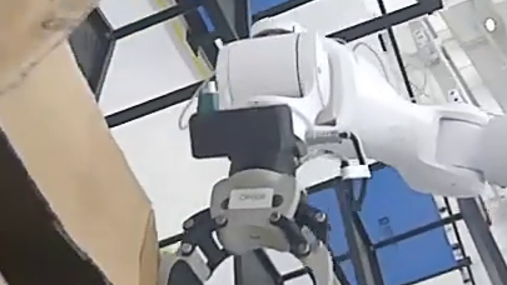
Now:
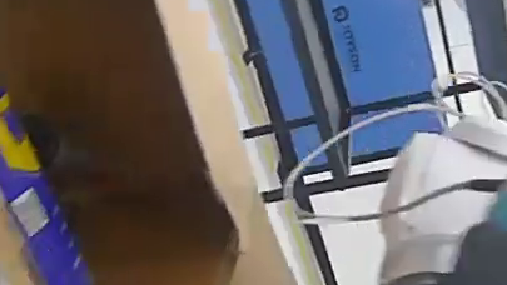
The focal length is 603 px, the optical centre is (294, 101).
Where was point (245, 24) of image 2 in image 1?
out of view
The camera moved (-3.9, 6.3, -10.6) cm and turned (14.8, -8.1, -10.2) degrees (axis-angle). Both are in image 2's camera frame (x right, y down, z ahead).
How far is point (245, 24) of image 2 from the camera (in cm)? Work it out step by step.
Same point in image 1: out of view, so can't triangulate
Estimated depth ≈ 342.0 cm
